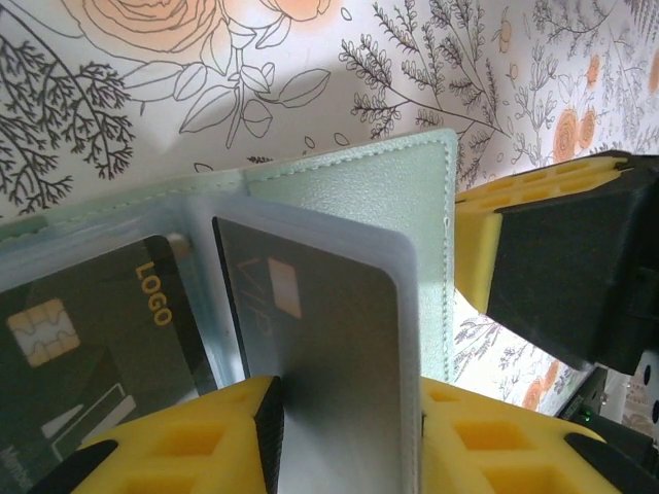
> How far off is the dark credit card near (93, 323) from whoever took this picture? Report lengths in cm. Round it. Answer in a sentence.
The dark credit card near (93, 323) appears at a camera distance of 8 cm.
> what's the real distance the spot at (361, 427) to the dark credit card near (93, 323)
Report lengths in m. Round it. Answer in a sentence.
The segment joining the spot at (361, 427) and the dark credit card near (93, 323) has a length of 0.06 m.
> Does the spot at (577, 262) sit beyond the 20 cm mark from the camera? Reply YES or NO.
NO.
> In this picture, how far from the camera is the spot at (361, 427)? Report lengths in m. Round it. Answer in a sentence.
The camera sees the spot at (361, 427) at a depth of 0.07 m.
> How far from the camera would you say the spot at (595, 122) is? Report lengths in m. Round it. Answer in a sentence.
In camera coordinates, the spot at (595, 122) has a depth of 0.29 m.
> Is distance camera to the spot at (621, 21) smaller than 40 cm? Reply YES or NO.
YES.
